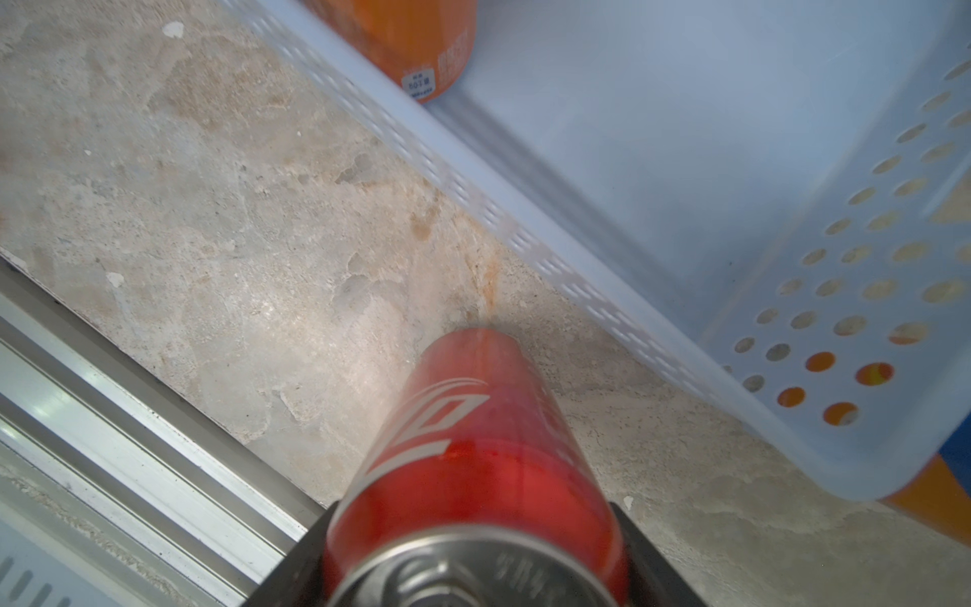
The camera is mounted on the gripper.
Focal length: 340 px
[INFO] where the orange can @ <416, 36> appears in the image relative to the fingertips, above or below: Above
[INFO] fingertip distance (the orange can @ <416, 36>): 14.6 cm
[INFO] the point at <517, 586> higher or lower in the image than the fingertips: Lower
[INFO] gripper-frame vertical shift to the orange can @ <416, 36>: Up: 11.8 cm
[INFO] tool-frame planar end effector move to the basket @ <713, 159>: Right: 11.4 cm, up: 8.0 cm
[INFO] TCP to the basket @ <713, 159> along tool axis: 11.6 cm
